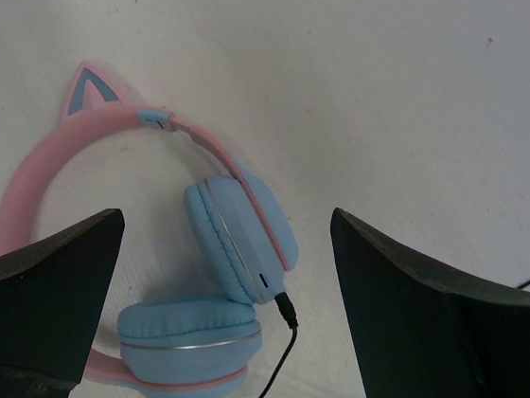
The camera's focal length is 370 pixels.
In the camera's image, would moving the light-blue ear cup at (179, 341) straight to the left head it toward the pink headband?
(A) no (B) yes
Answer: B
Approaching the light-blue ear cup to sweep it over to the cat ear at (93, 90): come at it from the right or left, in camera terms?
(A) right (B) left
Answer: A
If I widen the canvas only on the side where the pink headband lies relative to the gripper, do I extend the right or left edge?
(A) left (B) right
Answer: A
Does the cat ear lie within pixel columns width / 2 to width?
(A) no (B) yes
Answer: A
